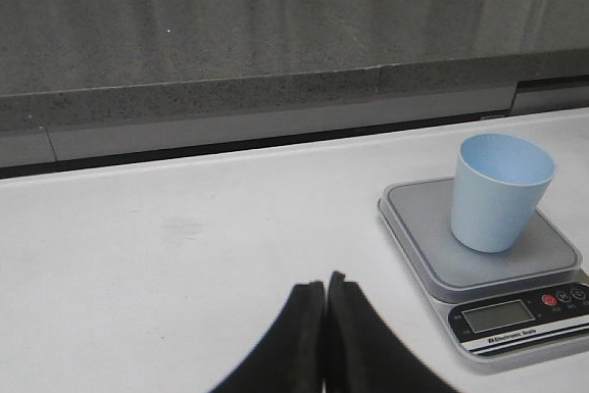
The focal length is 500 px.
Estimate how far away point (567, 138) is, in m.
0.669
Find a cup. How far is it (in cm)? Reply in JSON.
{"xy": [503, 172], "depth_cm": 44.1}
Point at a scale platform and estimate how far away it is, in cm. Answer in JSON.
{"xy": [518, 301], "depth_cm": 41.4}
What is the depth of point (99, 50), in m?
0.592
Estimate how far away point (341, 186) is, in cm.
56.4
